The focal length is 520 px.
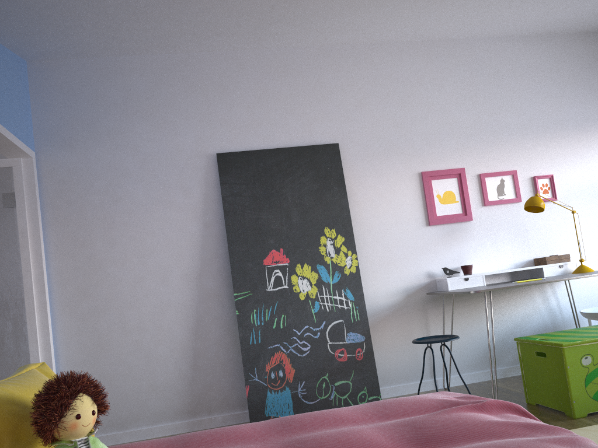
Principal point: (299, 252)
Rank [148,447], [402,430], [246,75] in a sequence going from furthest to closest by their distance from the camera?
[246,75]
[148,447]
[402,430]

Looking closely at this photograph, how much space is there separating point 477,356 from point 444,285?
2.18ft

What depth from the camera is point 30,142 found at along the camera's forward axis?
3651 millimetres

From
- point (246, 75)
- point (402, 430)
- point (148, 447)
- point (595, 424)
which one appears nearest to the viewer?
point (402, 430)

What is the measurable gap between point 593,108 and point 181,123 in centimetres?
350

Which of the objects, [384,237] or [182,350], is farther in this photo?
[384,237]

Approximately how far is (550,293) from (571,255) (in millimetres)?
381

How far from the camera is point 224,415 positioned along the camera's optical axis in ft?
12.4

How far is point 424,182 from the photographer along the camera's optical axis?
4166 millimetres

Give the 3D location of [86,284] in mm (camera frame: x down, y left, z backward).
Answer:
(234, 1523, -3709)

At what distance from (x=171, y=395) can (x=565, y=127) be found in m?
3.90

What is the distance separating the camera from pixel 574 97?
448cm

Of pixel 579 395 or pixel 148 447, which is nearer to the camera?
pixel 148 447

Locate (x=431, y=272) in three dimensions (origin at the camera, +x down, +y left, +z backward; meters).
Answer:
(0.16, -1.05, -4.12)

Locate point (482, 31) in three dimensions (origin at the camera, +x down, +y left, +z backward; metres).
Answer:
(-1.78, -1.48, -4.18)

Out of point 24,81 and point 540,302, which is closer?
point 24,81

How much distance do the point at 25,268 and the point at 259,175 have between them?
176 cm

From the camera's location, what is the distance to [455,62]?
171 inches

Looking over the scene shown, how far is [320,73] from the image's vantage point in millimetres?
4135

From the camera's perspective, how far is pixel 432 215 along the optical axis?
13.6 feet

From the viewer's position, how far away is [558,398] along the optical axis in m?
2.98

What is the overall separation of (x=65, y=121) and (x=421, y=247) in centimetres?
287

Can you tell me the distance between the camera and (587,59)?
454 cm
